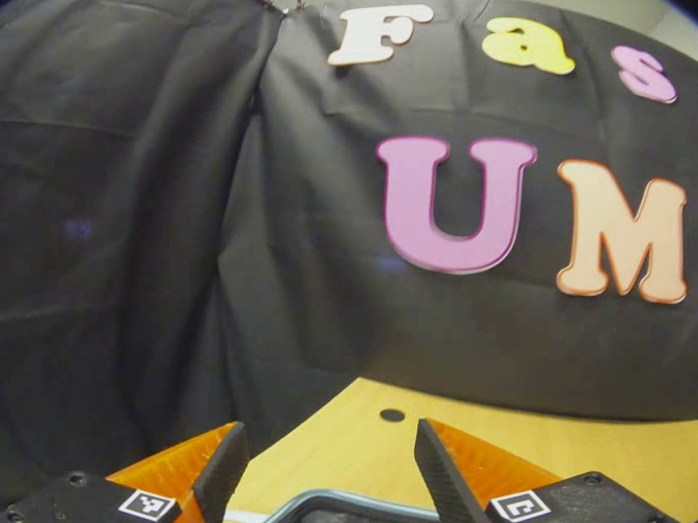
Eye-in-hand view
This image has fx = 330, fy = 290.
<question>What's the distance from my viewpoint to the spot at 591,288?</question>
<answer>51.5 centimeters</answer>
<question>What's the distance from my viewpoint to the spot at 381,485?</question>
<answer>36.6 centimeters</answer>
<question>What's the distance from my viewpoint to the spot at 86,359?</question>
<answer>45.7 centimeters</answer>
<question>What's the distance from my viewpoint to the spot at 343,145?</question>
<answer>66.8 centimeters</answer>
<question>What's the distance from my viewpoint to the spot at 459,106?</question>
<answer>57.0 centimeters</answer>
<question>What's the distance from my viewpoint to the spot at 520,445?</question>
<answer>45.0 centimeters</answer>
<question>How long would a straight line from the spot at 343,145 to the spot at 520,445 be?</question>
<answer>76.7 centimeters</answer>
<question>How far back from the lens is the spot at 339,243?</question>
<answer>70.1 centimeters</answer>
